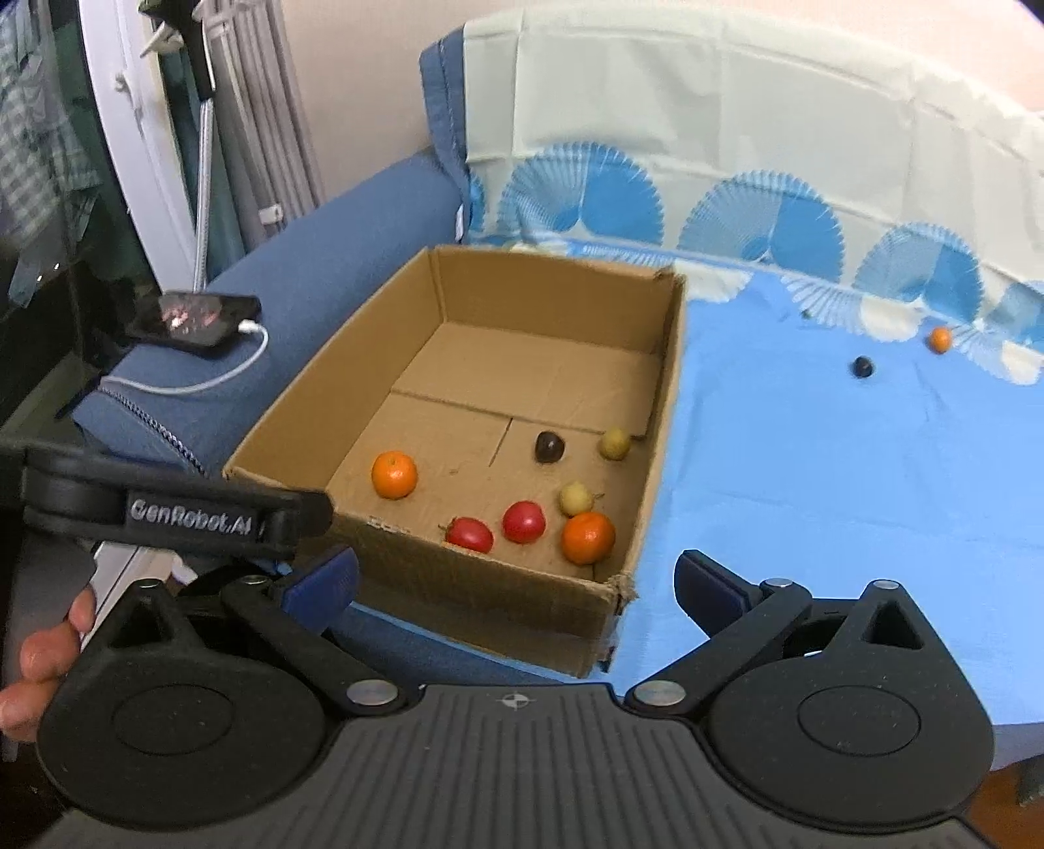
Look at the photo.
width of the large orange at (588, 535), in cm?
3.7 cm or so.
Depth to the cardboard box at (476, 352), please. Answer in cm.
It's 52.8 cm away.
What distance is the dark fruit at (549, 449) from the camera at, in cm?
Depth: 40.7 cm.
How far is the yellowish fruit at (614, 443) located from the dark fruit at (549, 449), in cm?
Close to 5.5 cm.
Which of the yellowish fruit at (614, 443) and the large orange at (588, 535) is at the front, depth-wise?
It's the large orange.
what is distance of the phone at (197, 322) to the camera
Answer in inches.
About 14.5 in from the camera.
